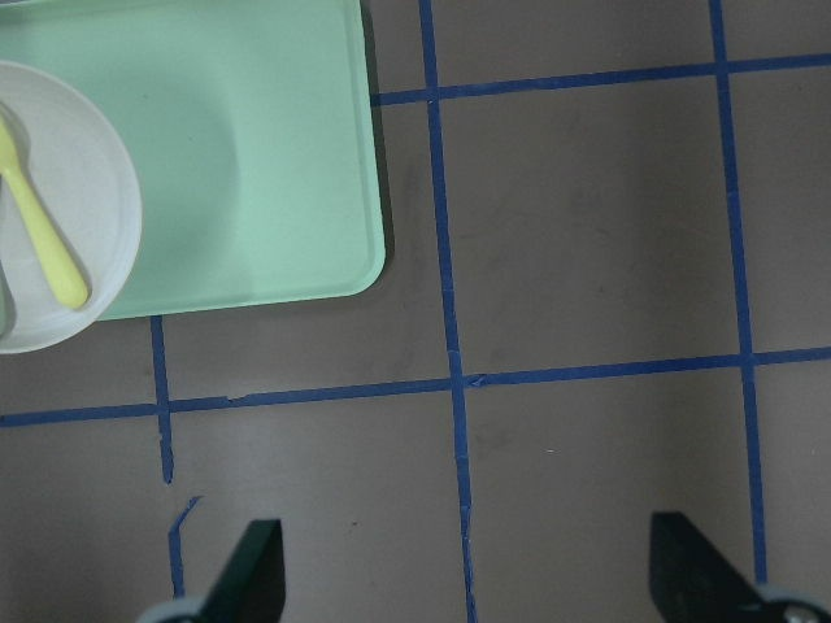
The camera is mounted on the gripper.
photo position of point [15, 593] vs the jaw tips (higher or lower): lower
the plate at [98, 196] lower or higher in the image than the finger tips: higher
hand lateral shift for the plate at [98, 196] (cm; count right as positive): -27.1
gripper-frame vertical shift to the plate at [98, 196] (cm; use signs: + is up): 11.7
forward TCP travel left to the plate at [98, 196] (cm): 33.2
